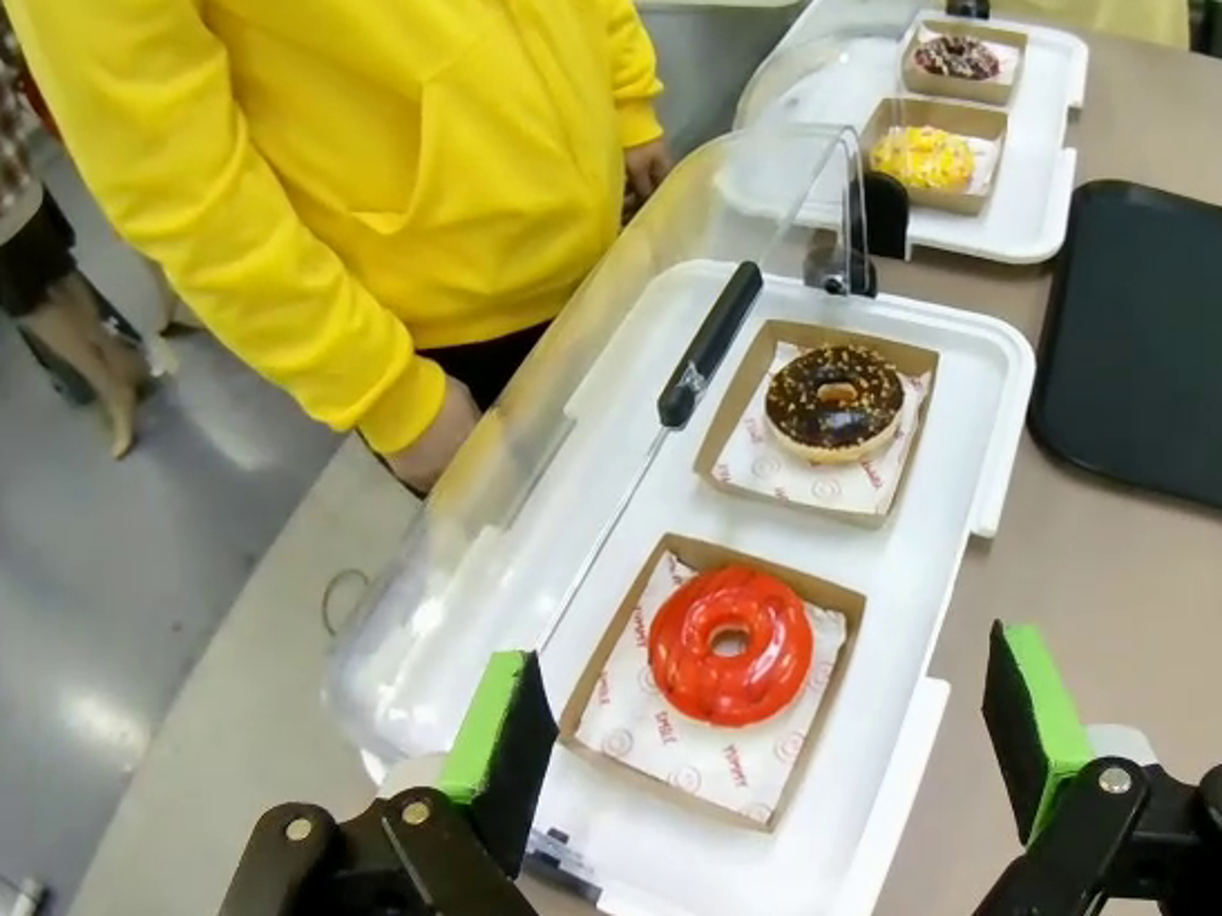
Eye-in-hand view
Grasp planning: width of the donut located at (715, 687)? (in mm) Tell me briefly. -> I'd estimate 90mm.
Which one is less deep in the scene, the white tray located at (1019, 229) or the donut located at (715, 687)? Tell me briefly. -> I'd say the donut.
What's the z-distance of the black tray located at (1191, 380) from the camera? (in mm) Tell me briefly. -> The black tray located at (1191, 380) sits about 540mm away.
